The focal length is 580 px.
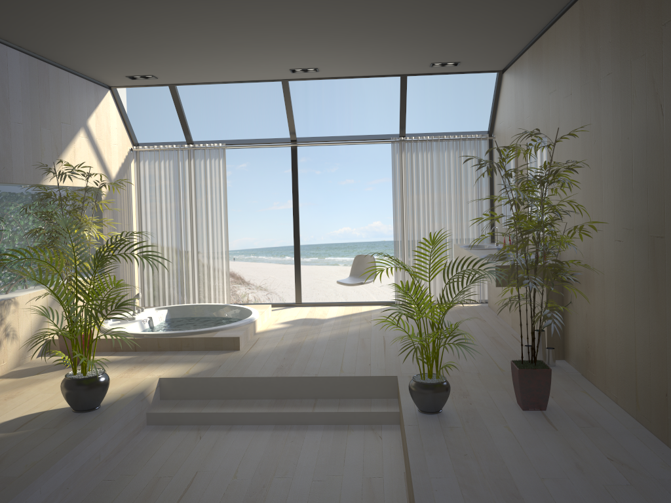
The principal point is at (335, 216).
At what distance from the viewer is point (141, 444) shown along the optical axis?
3.88 meters

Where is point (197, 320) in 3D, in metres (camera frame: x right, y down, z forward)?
(-1.57, 1.18, 6.59)

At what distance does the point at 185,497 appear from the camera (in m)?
3.16

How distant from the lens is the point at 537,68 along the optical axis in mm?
5199

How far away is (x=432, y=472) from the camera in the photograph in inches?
110

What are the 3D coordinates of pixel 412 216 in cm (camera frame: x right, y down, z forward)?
(96, 0, 723)

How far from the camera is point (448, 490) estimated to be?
2.63m

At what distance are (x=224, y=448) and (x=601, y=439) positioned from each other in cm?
227

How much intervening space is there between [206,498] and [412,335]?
1482mm

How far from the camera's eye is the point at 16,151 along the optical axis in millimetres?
5008

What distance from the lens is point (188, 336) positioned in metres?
5.31

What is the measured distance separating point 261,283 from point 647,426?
48.5ft

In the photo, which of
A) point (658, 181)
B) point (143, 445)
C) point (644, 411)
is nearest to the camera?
point (658, 181)

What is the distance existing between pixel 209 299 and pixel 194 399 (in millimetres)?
3005

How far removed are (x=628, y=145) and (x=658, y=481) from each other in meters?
1.80

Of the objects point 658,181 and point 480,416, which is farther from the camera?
point 480,416

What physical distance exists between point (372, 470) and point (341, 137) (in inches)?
183

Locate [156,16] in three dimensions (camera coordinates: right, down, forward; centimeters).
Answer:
(-134, -151, 437)

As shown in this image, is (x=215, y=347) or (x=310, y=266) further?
(x=310, y=266)

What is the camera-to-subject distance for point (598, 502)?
249 centimetres

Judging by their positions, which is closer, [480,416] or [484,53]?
[480,416]

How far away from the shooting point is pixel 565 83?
448 cm

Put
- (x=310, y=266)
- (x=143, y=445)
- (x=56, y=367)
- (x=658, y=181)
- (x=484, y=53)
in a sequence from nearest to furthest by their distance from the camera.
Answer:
(x=658, y=181) → (x=143, y=445) → (x=56, y=367) → (x=484, y=53) → (x=310, y=266)
